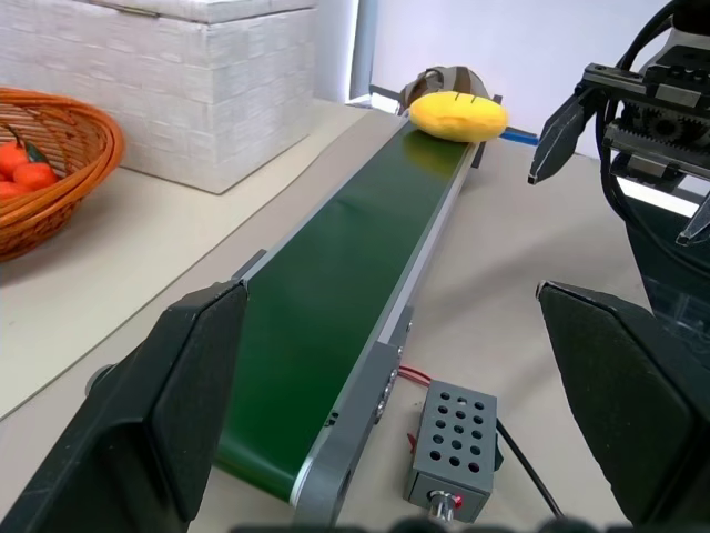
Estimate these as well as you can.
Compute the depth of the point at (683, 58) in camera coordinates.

193 millimetres

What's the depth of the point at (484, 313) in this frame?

338 millimetres

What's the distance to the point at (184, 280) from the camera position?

333 millimetres

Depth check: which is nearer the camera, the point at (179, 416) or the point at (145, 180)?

The point at (179, 416)

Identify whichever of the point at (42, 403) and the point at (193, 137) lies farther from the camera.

The point at (193, 137)

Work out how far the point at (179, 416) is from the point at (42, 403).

238 millimetres

